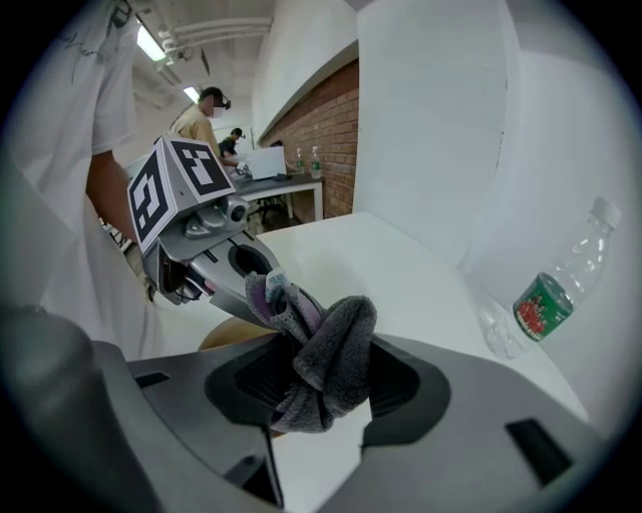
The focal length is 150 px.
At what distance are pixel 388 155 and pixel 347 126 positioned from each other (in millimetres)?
528

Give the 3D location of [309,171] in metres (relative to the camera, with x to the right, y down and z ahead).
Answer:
(-0.141, -0.759, 1.237)

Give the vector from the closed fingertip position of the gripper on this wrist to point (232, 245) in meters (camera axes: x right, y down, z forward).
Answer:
(-0.086, -0.064, 0.031)

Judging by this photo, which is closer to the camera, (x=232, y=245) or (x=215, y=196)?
(x=215, y=196)

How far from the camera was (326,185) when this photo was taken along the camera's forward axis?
105.5cm

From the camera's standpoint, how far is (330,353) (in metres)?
0.080

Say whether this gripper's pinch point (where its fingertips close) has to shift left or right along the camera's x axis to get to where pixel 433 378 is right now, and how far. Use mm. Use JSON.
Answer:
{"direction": "right", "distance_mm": 52}

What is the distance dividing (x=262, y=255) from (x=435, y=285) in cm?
27.8

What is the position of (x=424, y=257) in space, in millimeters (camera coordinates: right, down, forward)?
(213, -1, 292)

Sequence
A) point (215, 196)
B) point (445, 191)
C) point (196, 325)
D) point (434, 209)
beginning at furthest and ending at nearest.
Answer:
1. point (434, 209)
2. point (445, 191)
3. point (196, 325)
4. point (215, 196)

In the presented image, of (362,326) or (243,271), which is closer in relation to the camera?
(362,326)

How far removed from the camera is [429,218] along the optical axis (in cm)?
29.3

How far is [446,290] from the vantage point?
21.9 centimetres

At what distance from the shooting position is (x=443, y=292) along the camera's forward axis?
8.52 inches

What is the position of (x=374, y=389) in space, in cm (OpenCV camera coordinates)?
(3.1, 8.4, 7.6)

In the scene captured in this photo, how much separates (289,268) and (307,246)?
0.074 metres

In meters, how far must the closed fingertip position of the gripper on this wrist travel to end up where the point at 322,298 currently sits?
0.116

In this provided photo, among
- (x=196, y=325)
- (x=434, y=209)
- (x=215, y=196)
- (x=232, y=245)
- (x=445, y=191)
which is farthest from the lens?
(x=434, y=209)

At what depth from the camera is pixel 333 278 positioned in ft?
0.833

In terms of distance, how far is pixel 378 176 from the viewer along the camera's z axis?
0.389 m

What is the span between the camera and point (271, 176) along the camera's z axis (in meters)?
1.165

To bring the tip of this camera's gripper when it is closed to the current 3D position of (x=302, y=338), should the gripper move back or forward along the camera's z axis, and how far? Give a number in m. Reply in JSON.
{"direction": "back", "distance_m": 0.021}

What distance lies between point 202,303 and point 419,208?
1.559ft

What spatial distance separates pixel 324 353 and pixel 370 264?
0.730 ft

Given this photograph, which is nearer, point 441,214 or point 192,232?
point 192,232

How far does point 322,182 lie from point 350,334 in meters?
1.172

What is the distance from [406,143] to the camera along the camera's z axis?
27.3 cm
